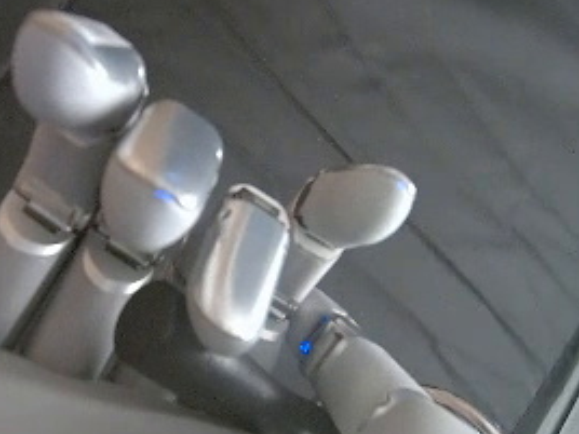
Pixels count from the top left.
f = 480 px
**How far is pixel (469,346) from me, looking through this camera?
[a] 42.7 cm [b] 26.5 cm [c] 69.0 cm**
c

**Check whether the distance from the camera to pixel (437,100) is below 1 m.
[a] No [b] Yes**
b

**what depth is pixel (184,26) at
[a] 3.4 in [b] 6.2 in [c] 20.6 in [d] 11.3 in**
c

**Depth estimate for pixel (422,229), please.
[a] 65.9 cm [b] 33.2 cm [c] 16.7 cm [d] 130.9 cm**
a

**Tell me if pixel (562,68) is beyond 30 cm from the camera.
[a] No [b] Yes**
b

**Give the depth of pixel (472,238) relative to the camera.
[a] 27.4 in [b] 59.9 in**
a

